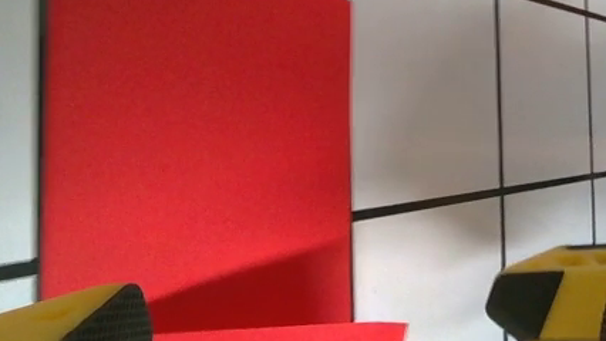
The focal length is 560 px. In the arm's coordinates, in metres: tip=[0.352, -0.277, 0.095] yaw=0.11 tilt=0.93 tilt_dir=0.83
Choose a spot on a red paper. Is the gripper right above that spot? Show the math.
Red paper: pixel (197, 166)
Where the gripper would land: (151, 252)
Offset right in the image ~ 0.013 m
Offset up in the image ~ 0.023 m
Image right, in the arm's axes = (cos(yaw), sin(yaw)) = (cos(0.11), sin(0.11)) = (0.994, 0.110)
Image up, in the arm's axes = (-sin(yaw), cos(yaw)) = (-0.110, 0.994)
Move = offset right * image right + offset up * image up = 0.013 * (0.994, 0.110) + 0.023 * (-0.110, 0.994) = (0.010, 0.024) m
New position = tip + move = (0.352, -0.277) + (0.010, 0.024) = (0.362, -0.253) m
Length of the move = sqrt(0.010**2 + 0.024**2) = 0.026 m
Lined up (within 0.02 m)? 0.026 >= 0.02, so no
